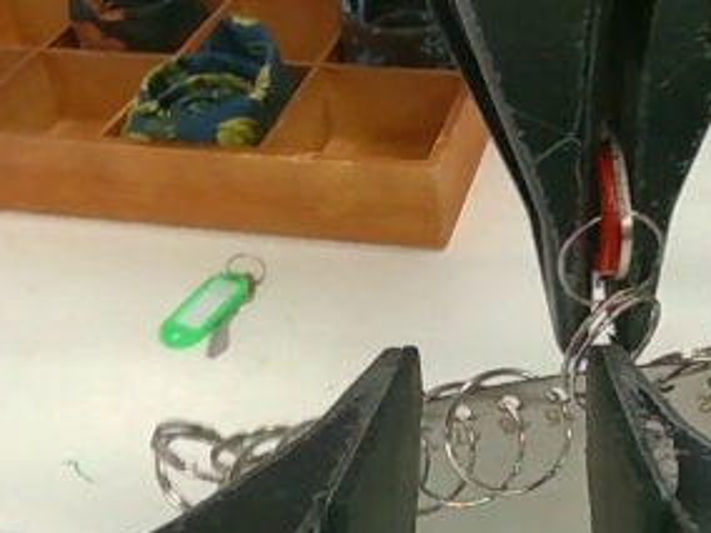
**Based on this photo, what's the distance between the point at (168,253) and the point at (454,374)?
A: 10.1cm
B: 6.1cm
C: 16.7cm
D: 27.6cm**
C

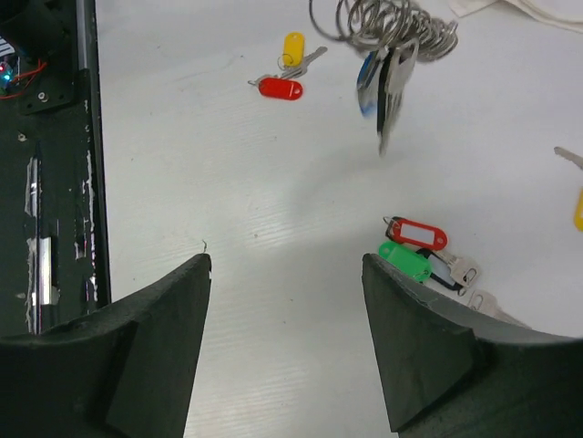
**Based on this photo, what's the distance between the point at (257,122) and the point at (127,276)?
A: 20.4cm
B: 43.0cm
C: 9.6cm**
A

